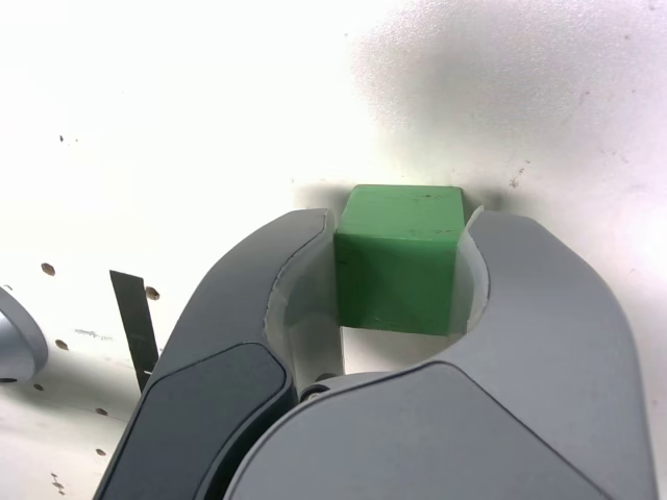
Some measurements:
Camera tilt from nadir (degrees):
35
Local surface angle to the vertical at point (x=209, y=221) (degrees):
90
